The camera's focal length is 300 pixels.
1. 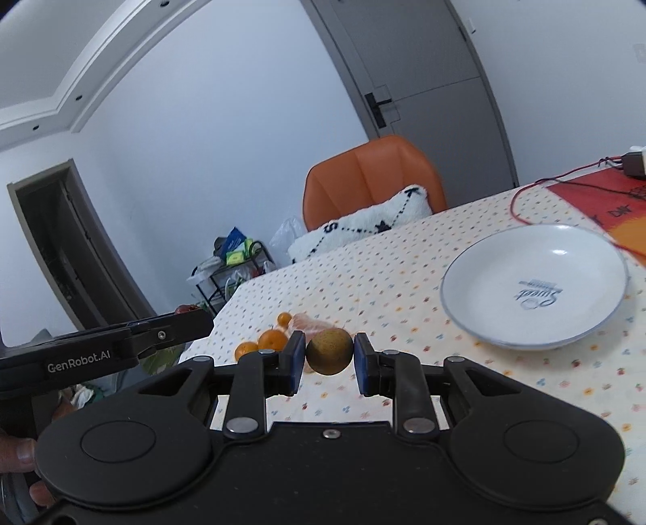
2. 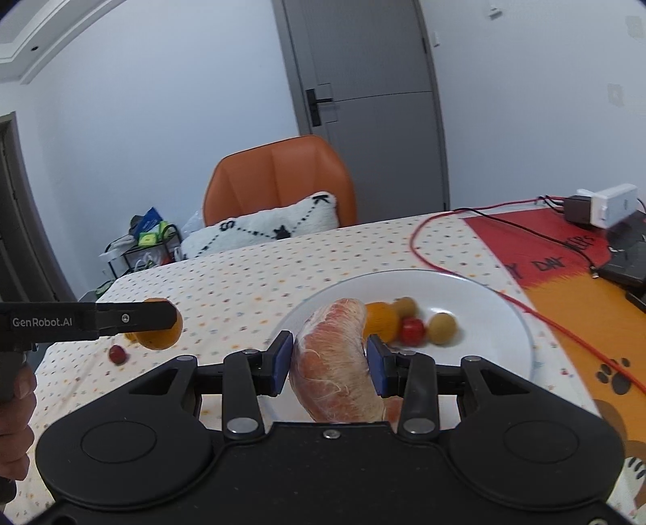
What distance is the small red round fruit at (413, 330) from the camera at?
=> 9.6 in
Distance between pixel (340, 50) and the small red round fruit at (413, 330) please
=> 70.2 in
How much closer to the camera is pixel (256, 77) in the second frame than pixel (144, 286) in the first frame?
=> 41.3 in
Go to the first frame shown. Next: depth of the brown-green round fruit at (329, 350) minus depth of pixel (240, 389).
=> 2.0 in
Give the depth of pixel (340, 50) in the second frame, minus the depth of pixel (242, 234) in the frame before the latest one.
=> -31.0 in
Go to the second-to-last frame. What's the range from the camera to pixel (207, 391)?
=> 3.0 in
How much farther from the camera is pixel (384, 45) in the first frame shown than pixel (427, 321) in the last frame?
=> 47.0 in
